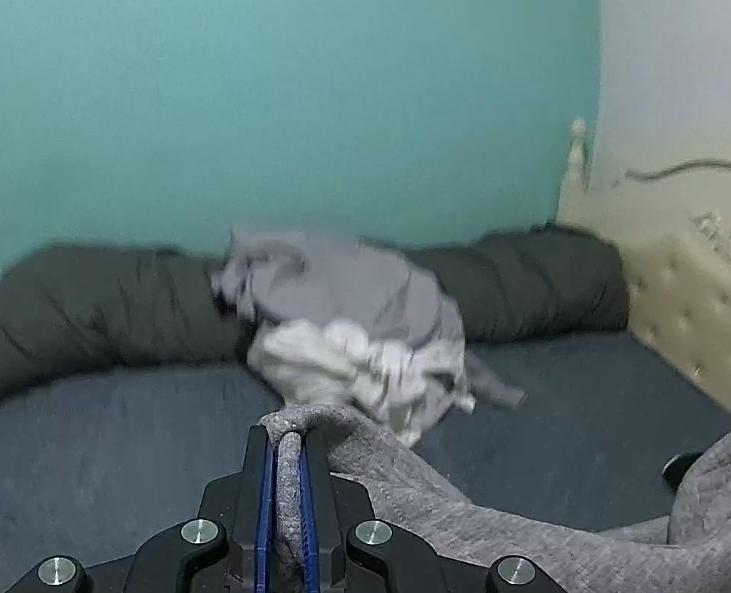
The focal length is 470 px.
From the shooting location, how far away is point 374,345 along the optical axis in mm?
804

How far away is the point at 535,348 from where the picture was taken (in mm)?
1175

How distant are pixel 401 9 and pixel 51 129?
98.7 centimetres

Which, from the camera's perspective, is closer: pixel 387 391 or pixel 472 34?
pixel 387 391

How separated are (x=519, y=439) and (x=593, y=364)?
387 mm

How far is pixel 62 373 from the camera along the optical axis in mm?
828

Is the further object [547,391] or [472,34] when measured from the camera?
[472,34]

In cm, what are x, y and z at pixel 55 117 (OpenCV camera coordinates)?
(-77.5, -48.3, 94.1)

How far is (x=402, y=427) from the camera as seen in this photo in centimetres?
85.1

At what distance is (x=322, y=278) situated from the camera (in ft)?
3.300

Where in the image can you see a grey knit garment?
(507,525)

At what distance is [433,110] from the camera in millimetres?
1245

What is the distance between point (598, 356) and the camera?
1.139m

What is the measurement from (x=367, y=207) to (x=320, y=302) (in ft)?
1.541

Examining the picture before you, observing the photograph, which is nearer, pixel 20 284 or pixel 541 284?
pixel 20 284

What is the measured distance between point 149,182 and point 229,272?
375 millimetres

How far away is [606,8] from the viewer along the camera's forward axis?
1.185 m

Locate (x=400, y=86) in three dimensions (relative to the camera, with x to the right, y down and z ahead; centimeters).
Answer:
(11.4, -57.6, 119.1)
